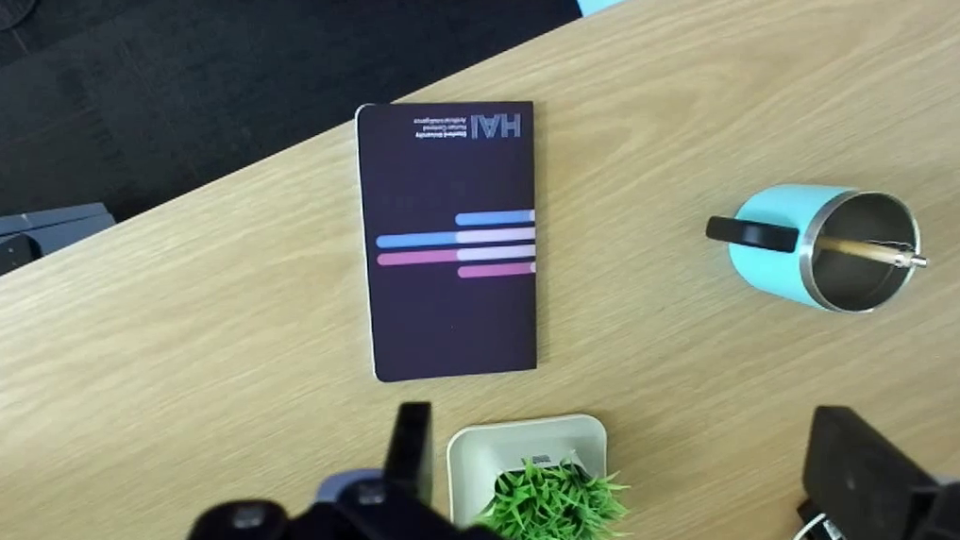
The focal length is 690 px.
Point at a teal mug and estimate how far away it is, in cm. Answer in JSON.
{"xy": [779, 271], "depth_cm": 52.0}
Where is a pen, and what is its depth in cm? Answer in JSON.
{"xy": [869, 251], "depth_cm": 50.5}
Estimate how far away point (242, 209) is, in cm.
51.4
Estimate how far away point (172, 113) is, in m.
1.223
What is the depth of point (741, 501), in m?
0.663
